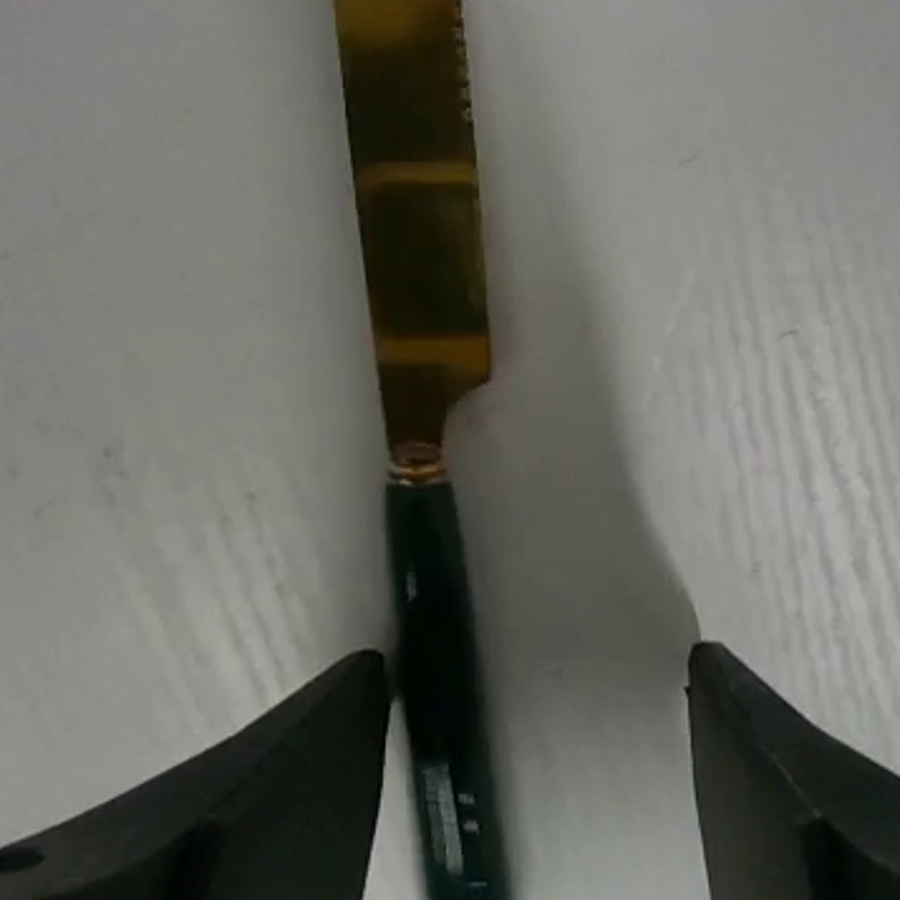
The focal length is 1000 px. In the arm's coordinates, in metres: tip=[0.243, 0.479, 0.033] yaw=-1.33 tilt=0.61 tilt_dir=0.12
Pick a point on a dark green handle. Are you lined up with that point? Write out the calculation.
Dark green handle: at (442, 684)
Going straight down, the gripper lands at: (535, 655)
Gap right in the image ≈ -0.014 m
Gap up in the image ≈ -0.002 m
Image right, in the arm's axes = (cos(yaw), sin(yaw)) = (cos(-1.33), sin(-1.33)) = (0.238, -0.971)
Image up, in the arm's axes = (-sin(yaw), cos(yaw)) = (0.971, 0.238)
Move = gap right × image right + gap up × image up = -0.014 × (0.238, -0.971) + (-0.002) × (0.971, 0.238) = (-0.005, 0.013) m
Goal = tip + move = (0.243, 0.479) + (-0.005, 0.013) = (0.238, 0.492) m
Distance to move = √((-0.005)² + 0.013²) = 0.014 m
Lined up (within 0.02 m)? 0.014 < 0.02, so yes
